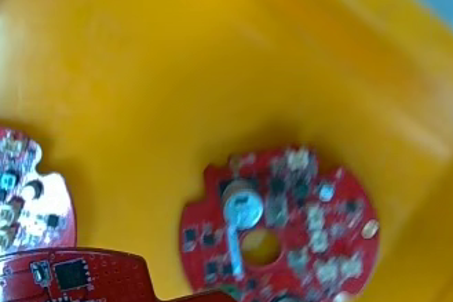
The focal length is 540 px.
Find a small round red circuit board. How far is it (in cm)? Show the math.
Pixel: (282, 237)
Opposite edges: (206, 169), (340, 295)
Apparent size = √((340 − 206)² + (295 − 169)²) = 184 px
Actual size ≈ 8.7 cm
Depth = focal length × actual size / apparent size = 540 × 8.7 / 184 = 25.5 cm
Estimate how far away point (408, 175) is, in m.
0.257
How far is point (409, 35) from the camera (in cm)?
17.4
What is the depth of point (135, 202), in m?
0.241
